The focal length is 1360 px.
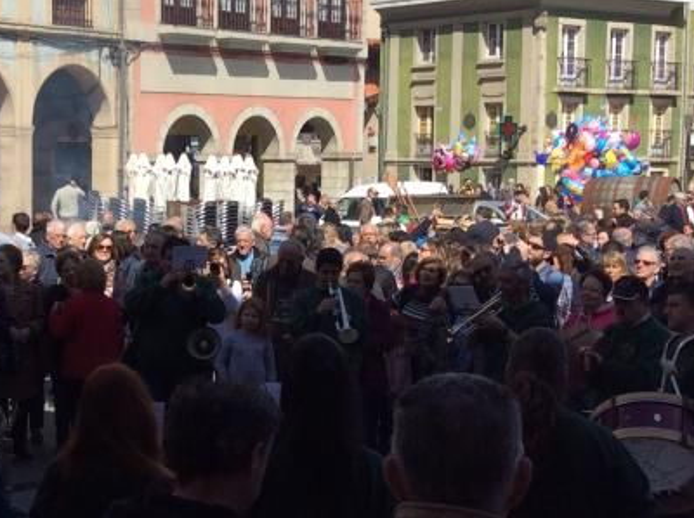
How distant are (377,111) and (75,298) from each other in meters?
44.9

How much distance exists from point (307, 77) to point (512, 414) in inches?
1231

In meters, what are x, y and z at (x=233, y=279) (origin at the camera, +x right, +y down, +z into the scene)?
(-1.22, 0.22, 14.55)

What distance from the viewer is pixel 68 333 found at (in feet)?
29.6

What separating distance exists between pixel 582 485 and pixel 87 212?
21532 mm

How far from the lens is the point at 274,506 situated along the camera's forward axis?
3.68 m

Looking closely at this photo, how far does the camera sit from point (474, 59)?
5030 cm

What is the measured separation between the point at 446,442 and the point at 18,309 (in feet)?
26.4

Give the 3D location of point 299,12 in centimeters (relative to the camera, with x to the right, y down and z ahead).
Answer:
(-115, -585, 3258)

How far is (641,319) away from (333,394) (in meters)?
4.12

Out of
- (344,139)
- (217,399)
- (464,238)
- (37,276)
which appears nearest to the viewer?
(217,399)

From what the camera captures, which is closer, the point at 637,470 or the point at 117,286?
the point at 637,470

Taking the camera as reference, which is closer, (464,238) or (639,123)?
(464,238)

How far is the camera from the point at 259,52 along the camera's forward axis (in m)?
31.7

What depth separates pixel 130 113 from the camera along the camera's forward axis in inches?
1137

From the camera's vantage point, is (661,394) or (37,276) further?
(37,276)

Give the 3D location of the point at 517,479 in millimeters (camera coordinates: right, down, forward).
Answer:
(304, 395, 2484)

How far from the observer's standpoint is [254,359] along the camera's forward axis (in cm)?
884

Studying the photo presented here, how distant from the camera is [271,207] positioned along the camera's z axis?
1029 inches

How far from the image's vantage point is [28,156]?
26928 millimetres

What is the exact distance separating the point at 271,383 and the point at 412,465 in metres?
6.42

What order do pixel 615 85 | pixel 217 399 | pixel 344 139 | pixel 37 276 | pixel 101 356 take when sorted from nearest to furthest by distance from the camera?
pixel 217 399
pixel 101 356
pixel 37 276
pixel 344 139
pixel 615 85

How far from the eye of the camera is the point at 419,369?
10365mm
